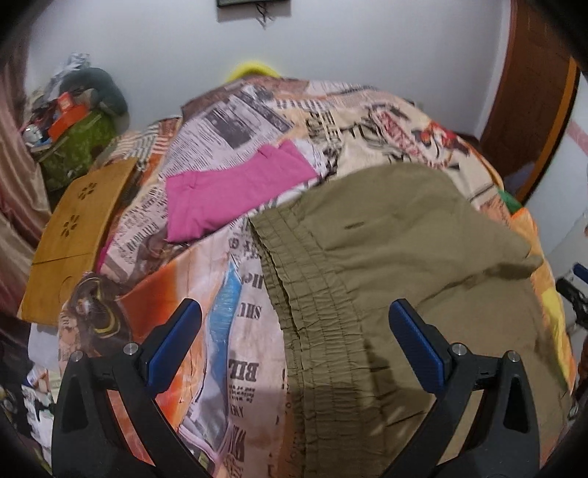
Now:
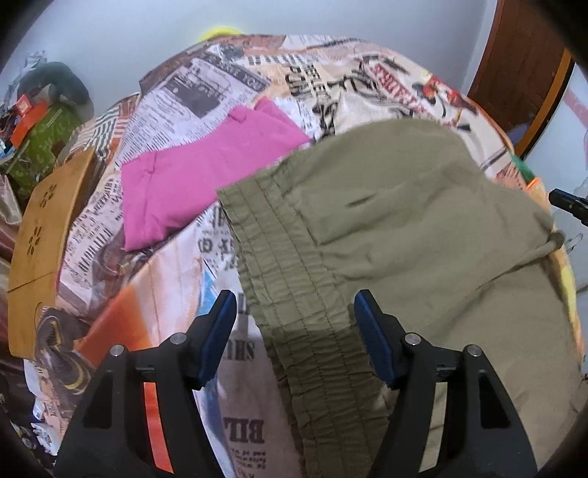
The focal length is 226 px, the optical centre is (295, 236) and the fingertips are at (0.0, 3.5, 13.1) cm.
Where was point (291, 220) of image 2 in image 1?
[304, 236]
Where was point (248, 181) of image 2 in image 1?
[272, 211]
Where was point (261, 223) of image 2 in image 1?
[281, 237]
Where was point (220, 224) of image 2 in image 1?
[246, 229]
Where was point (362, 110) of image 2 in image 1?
[360, 154]
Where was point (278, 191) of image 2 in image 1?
[294, 218]
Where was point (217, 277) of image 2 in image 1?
[239, 266]
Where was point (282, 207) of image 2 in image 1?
[297, 228]
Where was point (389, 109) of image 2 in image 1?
[382, 154]
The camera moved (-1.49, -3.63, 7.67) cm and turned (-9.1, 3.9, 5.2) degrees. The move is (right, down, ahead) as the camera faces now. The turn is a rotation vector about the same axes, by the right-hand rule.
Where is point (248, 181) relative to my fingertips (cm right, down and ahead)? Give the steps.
Same point in image 1: (272, 211)
Lens distortion: small
Without the rotation = (272, 211) rotated by (9.1, -3.9, -5.2) degrees = (251, 176)
Disparity in y = 176 - 181 = -5 px, too small to triangulate
Depth by eye ≈ 18.7 cm
Right of the camera ≈ -4.0 cm
Down from the camera ≈ -4.7 cm
Offset = (right, down, depth) - fingertips = (-4.0, -4.7, 18.7) - (0.0, 3.5, 13.1) = (-4.0, -8.2, 5.6) cm
Between the fingers? no
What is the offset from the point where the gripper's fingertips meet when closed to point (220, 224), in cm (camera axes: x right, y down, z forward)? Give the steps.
Same point in image 1: (246, 229)
Lens distortion: small
Without the rotation = (246, 229) rotated by (9.1, -3.9, -5.2) degrees = (227, 198)
Disparity in y = 198 - 224 = -26 px
Pixels from centre = 198 - 236 = -38 px
Depth = (focal length · move down - pixels from centre · move ahead) / disparity = (226 · (-3.63) - (-38) · 7.67) / (-26) = (-820.38 - (-291.46)) / (-26) = -528.92 / (-26) = 20.3 cm
Right of the camera ≈ -7.0 cm
Down from the camera ≈ -1.1 cm
Offset = (right, down, depth) - fingertips = (-7.0, -1.1, 20.3) - (0.0, 3.5, 13.1) = (-7.0, -4.6, 7.2) cm
Between the fingers? no
